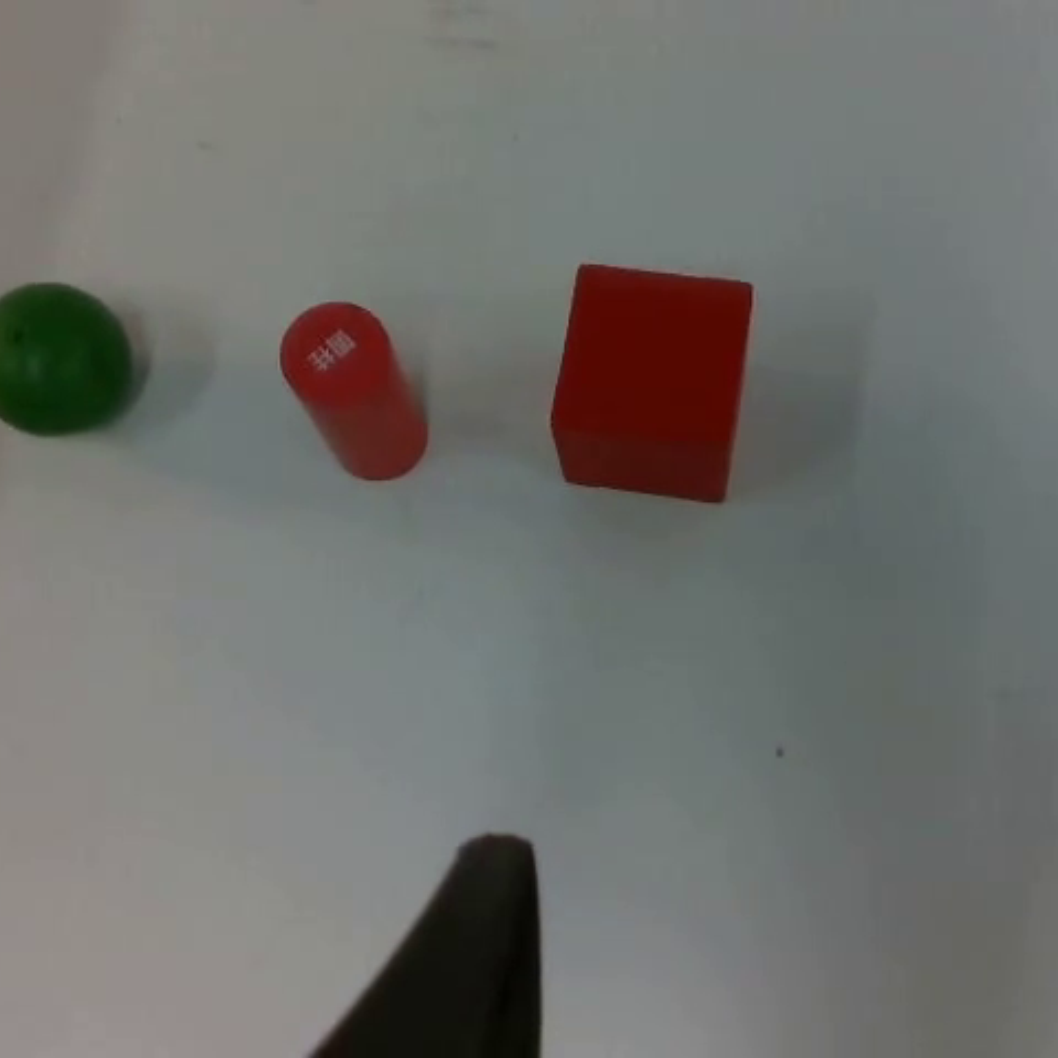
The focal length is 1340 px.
- How far should the jaws open to grab the red cube, in centimetres? Leave out the unit.
= 4.8
- How far would I have to move to get from the red cube located at (655, 382) to the cylinder located at (351, 391) in a straight line, in centimetres? Leave out the unit.
= 7.9
- To pick up the cylinder, how wide is it across, in centimetres? Leave out the unit.
= 2.7
- What's the camera depth reading for the ball, in centimetres? Leave out the unit.
= 37.9
